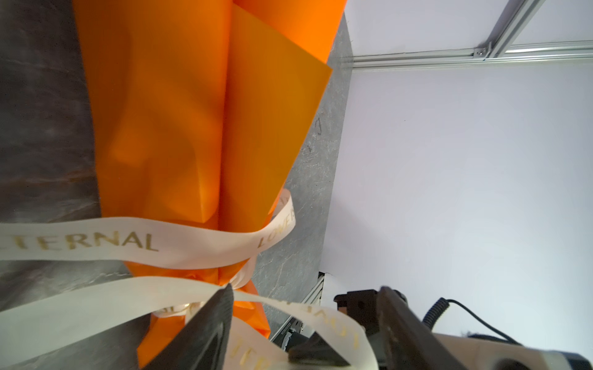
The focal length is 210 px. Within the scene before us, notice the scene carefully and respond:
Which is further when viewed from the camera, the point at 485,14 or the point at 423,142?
the point at 423,142

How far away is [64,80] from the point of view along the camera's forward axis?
0.11 m

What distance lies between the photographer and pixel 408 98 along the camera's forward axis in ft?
2.24

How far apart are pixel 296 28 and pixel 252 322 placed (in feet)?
0.64

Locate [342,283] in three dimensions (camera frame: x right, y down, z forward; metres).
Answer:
(0.154, 0.338, 0.745)

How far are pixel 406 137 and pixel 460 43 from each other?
0.27m

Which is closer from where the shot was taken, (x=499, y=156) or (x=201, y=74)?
(x=201, y=74)

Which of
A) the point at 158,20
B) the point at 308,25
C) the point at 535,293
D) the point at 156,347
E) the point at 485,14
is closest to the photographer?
the point at 158,20

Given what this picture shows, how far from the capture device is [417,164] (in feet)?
2.19

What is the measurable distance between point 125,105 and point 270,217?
87 mm

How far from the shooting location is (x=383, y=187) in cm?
70.3

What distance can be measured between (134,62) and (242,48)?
0.04 meters

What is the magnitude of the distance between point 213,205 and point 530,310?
857 mm

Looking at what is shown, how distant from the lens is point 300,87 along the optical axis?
86 millimetres

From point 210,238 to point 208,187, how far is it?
26 mm

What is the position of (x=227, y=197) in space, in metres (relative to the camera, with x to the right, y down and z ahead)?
(-0.044, 0.009, 0.126)

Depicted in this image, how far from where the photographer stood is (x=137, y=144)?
3.82 inches

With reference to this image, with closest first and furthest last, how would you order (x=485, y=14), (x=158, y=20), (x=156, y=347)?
(x=158, y=20), (x=156, y=347), (x=485, y=14)

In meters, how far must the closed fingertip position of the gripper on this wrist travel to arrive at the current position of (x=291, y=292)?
0.41

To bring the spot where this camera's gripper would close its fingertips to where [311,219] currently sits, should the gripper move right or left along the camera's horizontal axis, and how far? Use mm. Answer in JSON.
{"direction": "right", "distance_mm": 31}

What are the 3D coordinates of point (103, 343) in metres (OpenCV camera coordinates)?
(-0.134, 0.103, 0.142)

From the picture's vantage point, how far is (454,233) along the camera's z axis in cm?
62.6

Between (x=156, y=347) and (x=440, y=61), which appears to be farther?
(x=440, y=61)

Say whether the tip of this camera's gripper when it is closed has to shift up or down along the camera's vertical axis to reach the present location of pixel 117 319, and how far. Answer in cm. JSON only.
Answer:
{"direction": "down", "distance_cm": 2.3}

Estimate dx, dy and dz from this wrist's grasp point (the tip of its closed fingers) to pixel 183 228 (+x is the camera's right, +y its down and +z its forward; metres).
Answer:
(-0.059, -0.028, 0.012)

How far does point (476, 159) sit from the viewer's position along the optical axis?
24.09 inches

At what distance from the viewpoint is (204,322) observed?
0.07 m
